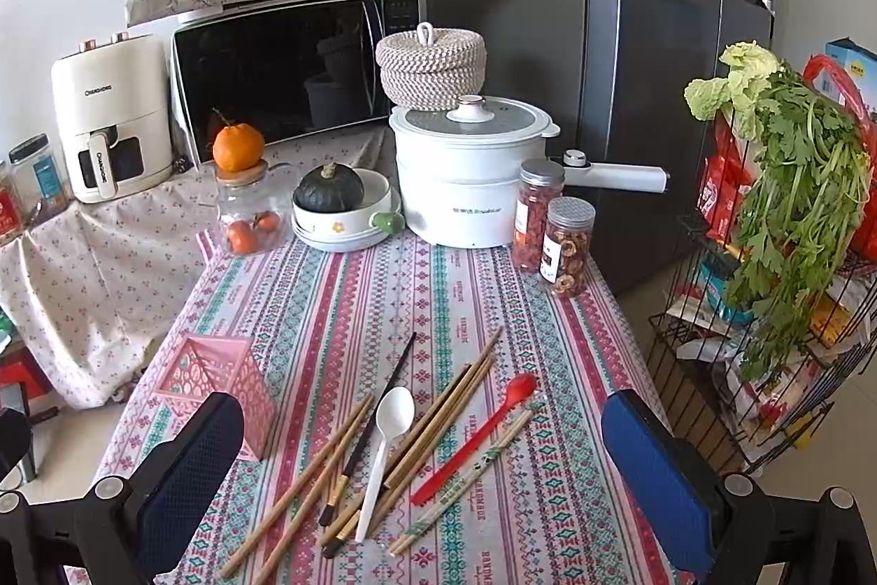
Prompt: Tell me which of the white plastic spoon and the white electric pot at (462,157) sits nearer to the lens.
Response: the white plastic spoon

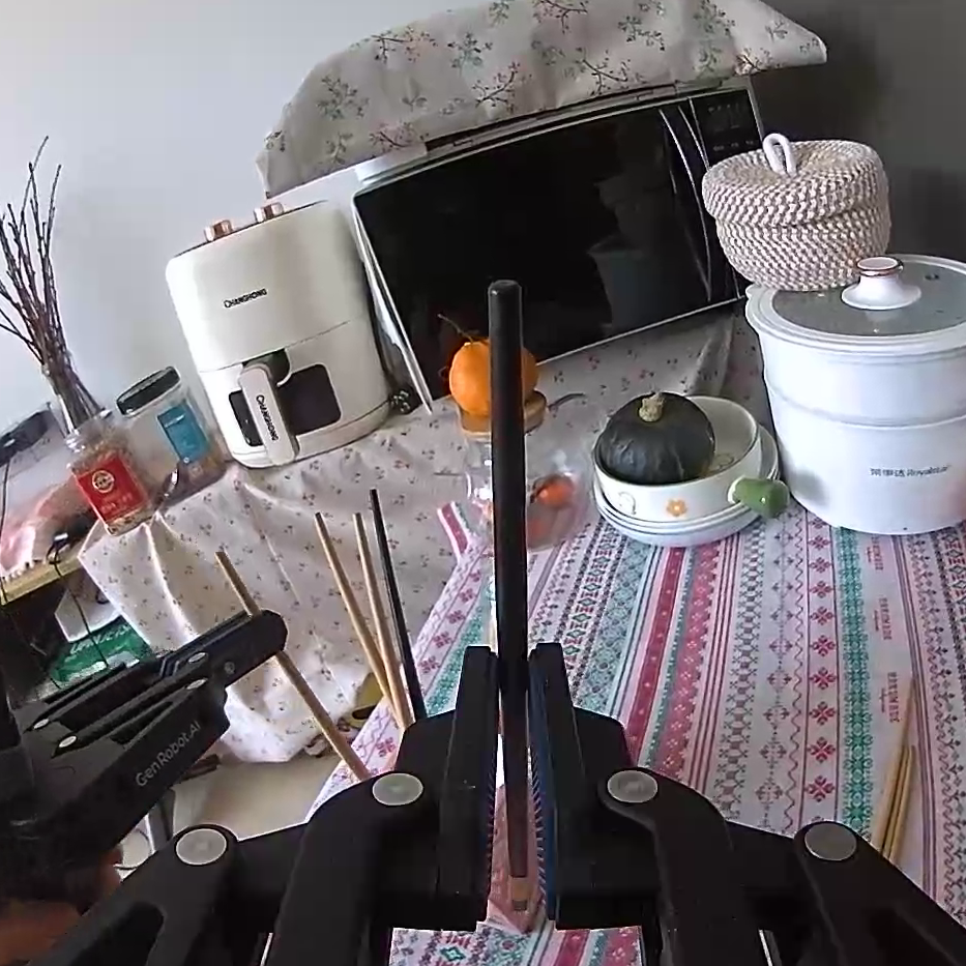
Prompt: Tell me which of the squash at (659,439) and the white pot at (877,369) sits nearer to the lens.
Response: the white pot

